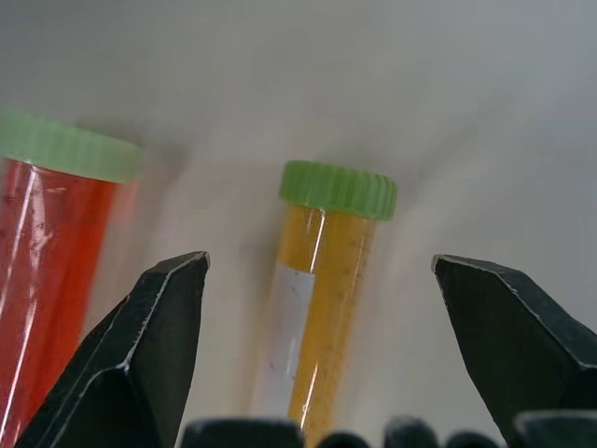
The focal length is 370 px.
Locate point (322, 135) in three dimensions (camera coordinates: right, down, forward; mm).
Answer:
(10, -31, 128)

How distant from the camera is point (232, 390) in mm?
133

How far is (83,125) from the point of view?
0.403 feet

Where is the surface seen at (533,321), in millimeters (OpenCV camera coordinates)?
(43, 17, 65)

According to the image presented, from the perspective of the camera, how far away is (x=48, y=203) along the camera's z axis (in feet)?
0.34

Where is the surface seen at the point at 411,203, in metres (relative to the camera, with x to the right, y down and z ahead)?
(0.042, -0.007, 0.131)

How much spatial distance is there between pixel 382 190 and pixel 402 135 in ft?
0.11

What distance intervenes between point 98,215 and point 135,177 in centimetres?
1.6

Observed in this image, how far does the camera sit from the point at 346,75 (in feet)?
0.42

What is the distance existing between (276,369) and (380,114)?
9.2 cm

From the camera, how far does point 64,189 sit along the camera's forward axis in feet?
0.34

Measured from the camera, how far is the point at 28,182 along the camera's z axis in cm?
10.2

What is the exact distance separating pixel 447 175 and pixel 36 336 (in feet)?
0.47

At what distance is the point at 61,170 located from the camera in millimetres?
101

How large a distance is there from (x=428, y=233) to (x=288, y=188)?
55 mm

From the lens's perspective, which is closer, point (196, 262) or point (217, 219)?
point (196, 262)

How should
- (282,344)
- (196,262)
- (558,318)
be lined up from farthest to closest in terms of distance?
(282,344), (196,262), (558,318)

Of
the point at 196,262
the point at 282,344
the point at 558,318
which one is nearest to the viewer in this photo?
the point at 558,318

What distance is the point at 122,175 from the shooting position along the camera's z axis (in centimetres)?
11.2

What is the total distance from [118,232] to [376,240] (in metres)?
0.09

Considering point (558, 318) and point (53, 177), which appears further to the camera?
point (53, 177)

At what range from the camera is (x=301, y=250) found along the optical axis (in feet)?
0.37
